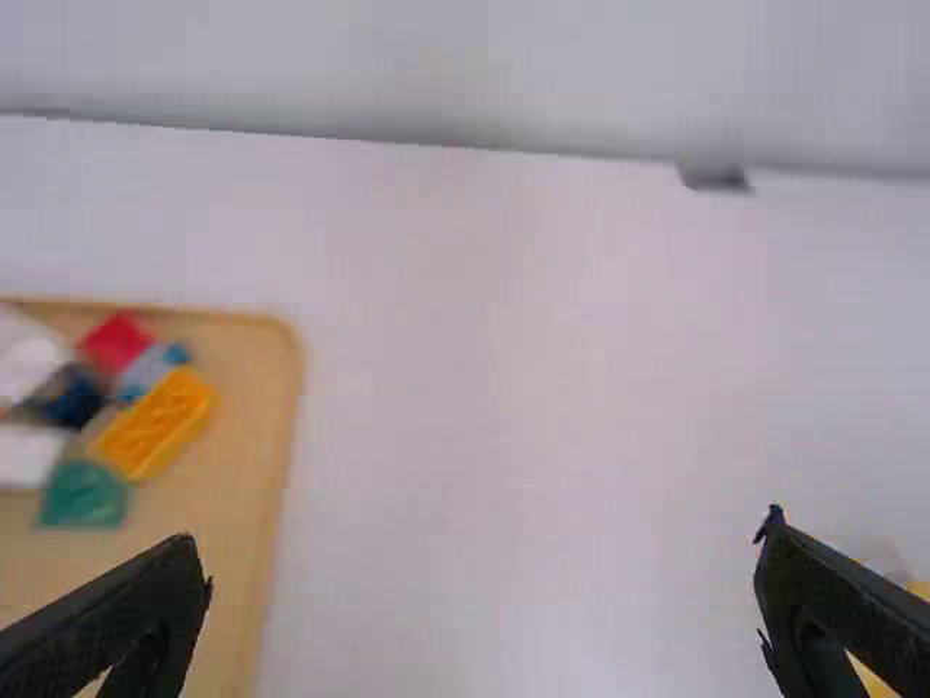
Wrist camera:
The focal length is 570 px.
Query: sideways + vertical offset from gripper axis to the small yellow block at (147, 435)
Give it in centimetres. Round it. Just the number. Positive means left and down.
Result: (+19, +11)
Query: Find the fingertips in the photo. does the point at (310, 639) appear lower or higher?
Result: lower
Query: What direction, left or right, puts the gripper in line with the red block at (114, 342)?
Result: left
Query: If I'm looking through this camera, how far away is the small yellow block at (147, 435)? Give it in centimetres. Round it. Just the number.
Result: 32
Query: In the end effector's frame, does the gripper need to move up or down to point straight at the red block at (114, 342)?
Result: down
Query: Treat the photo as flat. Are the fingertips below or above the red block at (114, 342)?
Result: below
